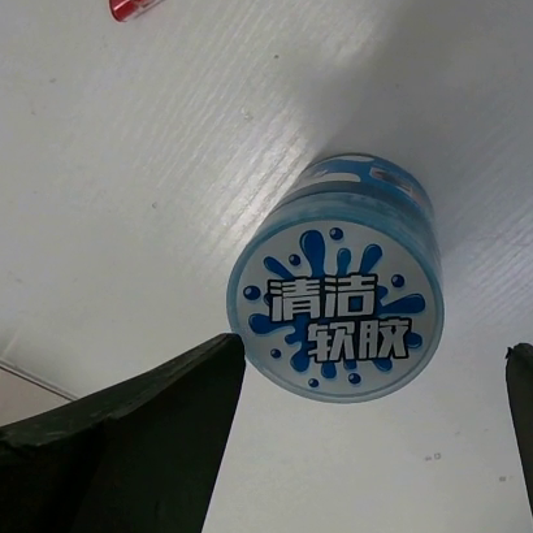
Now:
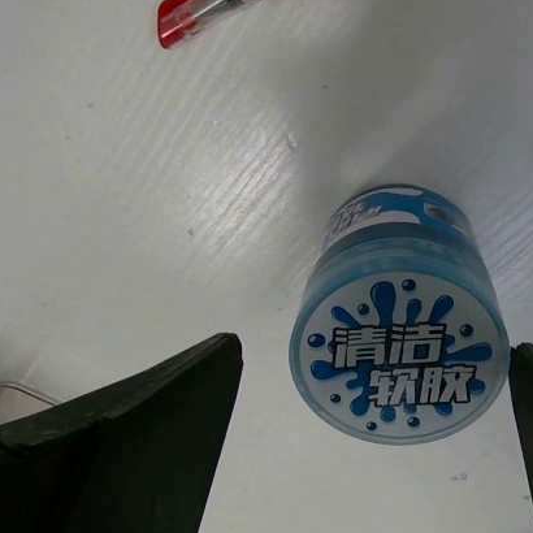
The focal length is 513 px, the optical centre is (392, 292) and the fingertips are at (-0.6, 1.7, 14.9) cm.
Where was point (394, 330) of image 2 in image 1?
[327, 282]
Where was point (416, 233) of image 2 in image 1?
[354, 189]
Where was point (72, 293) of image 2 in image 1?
[44, 269]
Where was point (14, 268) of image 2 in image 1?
out of view
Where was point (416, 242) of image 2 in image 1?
[350, 196]
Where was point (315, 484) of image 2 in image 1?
[287, 462]
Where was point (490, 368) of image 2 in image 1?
[425, 321]
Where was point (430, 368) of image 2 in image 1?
[366, 321]
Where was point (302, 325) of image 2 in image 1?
[237, 277]
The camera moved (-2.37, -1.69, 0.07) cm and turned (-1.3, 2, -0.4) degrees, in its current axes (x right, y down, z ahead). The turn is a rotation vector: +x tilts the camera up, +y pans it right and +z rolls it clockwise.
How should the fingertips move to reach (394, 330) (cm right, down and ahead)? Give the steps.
In image 1: (327, 282)
Lens distortion: small
Corrected for the turn = (327, 282) rotated by (1.3, -2, 0.4) degrees = (309, 270)
Shift in x = 309 - 394 = -85 px
Pixels from centre = 309 - 392 = -83 px
Depth = (focal length * move right - pixels from centre * move ahead) / shift = (513 * (-2.37) - (-83) * 0.07) / (-85) = (-1215.81 - (-5.81)) / (-85) = -1210 / (-85) = 14.2 cm
Right of the camera = (x - centre x) * depth / focal length = (394 - 392) * 14.2 / 513 = 0.1 cm
Down from the camera = (y - centre y) * depth / focal length = (330 - 292) * 14.2 / 513 = 1.1 cm
From the fingertips = (right, down, depth) - fingertips = (0.1, 1.1, 14.2) - (-0.6, 1.7, 14.9) = (0.7, -0.6, -0.7) cm
Between the fingers? yes
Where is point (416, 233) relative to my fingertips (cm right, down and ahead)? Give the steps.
In image 1: (354, 189)
Lens distortion: small
Corrected for the turn = (354, 189) rotated by (1.3, -2, 0.4) degrees = (336, 176)
Shift in x = 336 - 416 = -80 px
Pixels from centre = 336 - 392 = -56 px
Depth = (focal length * move right - pixels from centre * move ahead) / shift = (513 * (-2.37) - (-56) * 0.07) / (-80) = (-1215.81 - (-3.92)) / (-80) = -1211.89 / (-80) = 15.1 cm
Right of the camera = (x - centre x) * depth / focal length = (416 - 392) * 15.1 / 513 = 0.7 cm
Down from the camera = (y - centre y) * depth / focal length = (233 - 292) * 15.1 / 513 = -1.7 cm
From the fingertips = (right, down, depth) - fingertips = (0.7, -1.7, 15.1) - (-0.6, 1.7, 14.9) = (1.3, -3.4, 0.2) cm
Between the fingers? no
